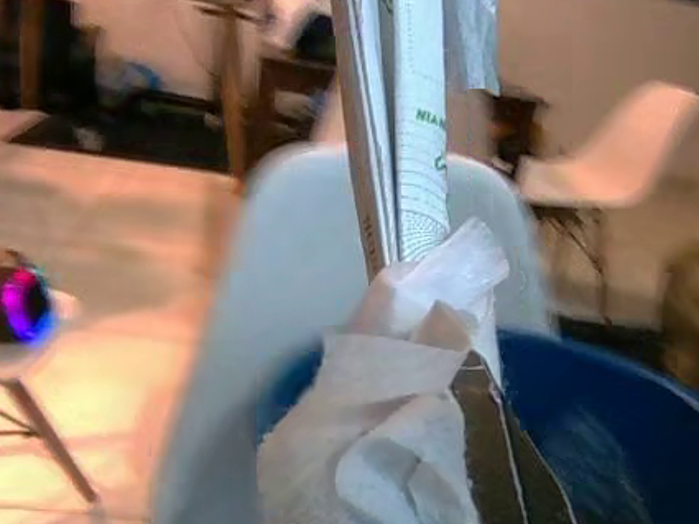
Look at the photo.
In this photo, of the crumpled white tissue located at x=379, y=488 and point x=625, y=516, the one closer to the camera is the crumpled white tissue located at x=379, y=488.
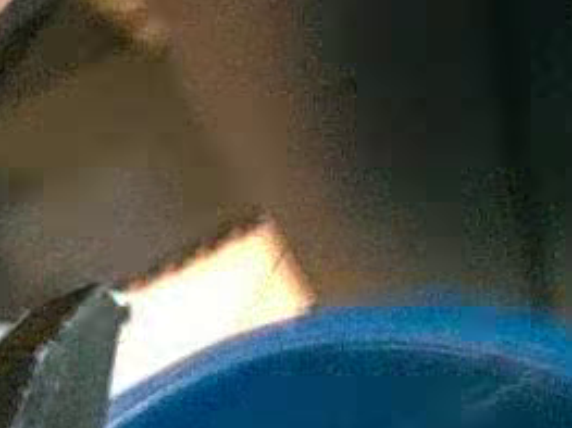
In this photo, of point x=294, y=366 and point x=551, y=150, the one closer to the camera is point x=294, y=366.
